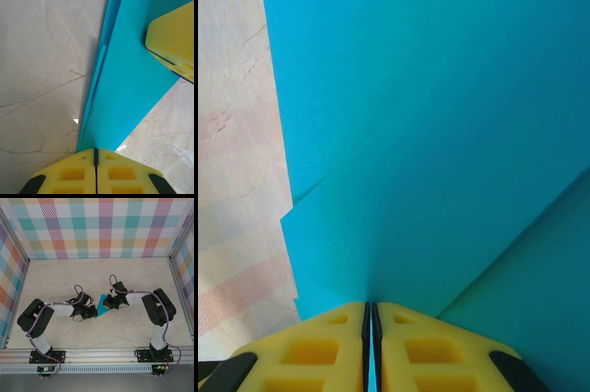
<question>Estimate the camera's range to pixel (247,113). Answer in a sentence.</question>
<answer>The estimated depth of pixel (247,113) from the camera is 10.1 centimeters.</answer>
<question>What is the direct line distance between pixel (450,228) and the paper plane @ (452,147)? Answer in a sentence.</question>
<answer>The distance of pixel (450,228) from the paper plane @ (452,147) is about 1.7 centimeters.</answer>
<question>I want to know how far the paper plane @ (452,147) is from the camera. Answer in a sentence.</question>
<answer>The estimated depth of the paper plane @ (452,147) from the camera is 5.8 centimeters.</answer>
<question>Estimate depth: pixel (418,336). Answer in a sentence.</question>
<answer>The camera's distance to pixel (418,336) comes out to 7.0 centimeters.</answer>
